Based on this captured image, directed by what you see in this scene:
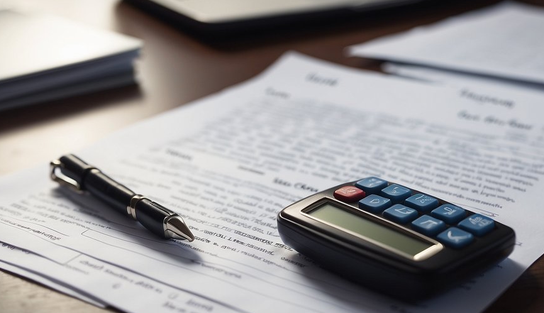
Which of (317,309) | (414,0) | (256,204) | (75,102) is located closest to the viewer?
(317,309)

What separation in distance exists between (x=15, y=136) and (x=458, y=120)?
397 mm

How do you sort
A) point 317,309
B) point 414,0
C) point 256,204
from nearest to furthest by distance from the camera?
point 317,309
point 256,204
point 414,0

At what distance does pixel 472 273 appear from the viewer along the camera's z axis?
404 mm

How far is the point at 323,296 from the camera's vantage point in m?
0.40

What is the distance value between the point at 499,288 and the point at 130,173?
0.93ft

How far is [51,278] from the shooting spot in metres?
0.42

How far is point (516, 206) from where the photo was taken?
51 centimetres

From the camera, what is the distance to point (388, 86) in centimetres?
76

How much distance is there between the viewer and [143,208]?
47 cm

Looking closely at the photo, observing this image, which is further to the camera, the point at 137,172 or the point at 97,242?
the point at 137,172

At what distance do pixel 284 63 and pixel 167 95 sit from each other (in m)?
0.15

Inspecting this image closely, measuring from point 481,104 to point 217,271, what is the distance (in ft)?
1.26

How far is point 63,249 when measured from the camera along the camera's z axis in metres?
0.45

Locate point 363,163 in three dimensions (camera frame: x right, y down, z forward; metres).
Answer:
(0.07, 0.01, 0.59)

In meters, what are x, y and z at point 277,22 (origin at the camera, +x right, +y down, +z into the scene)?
(0.01, -0.17, 0.94)

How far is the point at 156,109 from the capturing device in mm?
713

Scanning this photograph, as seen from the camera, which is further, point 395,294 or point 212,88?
point 212,88

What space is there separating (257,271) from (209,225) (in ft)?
0.22

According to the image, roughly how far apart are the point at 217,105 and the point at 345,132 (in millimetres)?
135

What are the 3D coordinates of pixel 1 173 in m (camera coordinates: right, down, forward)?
(-0.21, 0.01, 0.57)

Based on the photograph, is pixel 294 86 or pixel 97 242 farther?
pixel 294 86

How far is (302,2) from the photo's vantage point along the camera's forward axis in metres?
0.96
